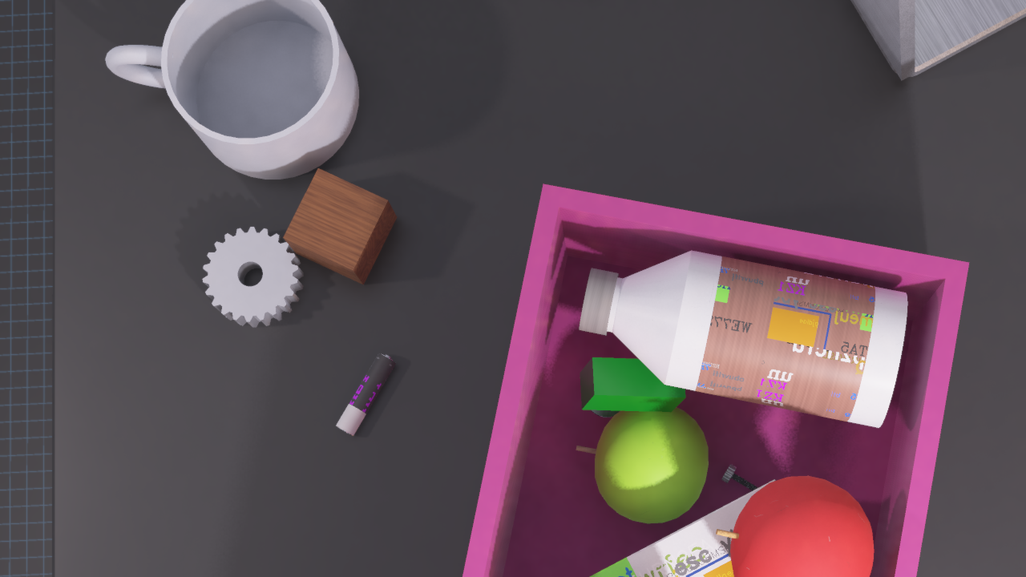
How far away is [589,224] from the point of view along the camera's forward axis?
1.000 meters

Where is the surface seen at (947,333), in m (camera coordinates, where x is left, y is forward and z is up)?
(-0.198, 0.953, -0.021)

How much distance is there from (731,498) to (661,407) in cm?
7.7

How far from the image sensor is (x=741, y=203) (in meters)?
1.092

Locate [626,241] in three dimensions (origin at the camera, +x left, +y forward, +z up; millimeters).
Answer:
(-56, 1022, 23)

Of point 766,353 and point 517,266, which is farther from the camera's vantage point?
point 517,266

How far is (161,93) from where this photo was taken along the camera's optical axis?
112.2 centimetres

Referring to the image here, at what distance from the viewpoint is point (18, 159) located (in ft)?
6.724

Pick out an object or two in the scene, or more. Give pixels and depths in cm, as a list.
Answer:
- battery (365,393): 107.5 cm
- block (341,226): 106.1 cm

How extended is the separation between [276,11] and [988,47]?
377 mm

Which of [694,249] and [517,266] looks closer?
[694,249]

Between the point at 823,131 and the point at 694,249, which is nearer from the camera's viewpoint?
the point at 694,249

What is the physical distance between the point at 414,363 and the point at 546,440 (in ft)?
0.263

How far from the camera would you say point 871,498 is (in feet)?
3.468

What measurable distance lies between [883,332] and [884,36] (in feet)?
0.597

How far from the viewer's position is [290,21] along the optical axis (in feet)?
3.672

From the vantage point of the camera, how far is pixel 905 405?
102.9cm

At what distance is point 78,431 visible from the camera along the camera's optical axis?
1091 millimetres
